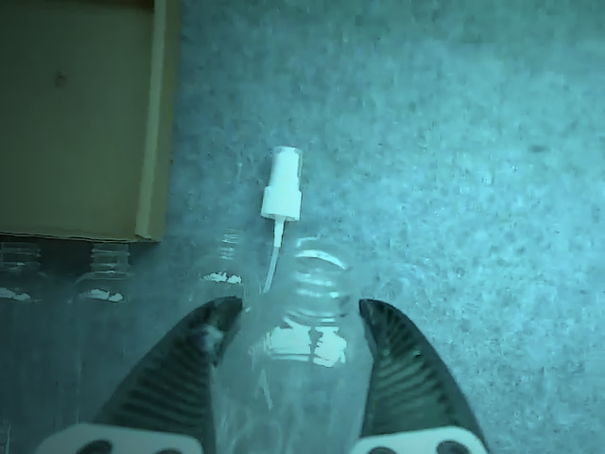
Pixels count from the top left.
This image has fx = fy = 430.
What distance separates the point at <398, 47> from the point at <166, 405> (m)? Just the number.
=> 0.261
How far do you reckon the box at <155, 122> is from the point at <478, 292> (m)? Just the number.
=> 0.214
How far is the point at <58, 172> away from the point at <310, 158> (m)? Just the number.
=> 0.149
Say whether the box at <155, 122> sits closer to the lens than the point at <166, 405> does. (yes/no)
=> No.
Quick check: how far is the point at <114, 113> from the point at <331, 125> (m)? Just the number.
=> 0.132
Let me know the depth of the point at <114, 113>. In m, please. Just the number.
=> 0.259
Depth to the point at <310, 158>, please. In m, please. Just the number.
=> 0.268
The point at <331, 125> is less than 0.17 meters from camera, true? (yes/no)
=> No.
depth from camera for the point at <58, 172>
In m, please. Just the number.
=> 0.253
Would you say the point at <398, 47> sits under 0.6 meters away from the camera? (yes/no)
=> Yes.
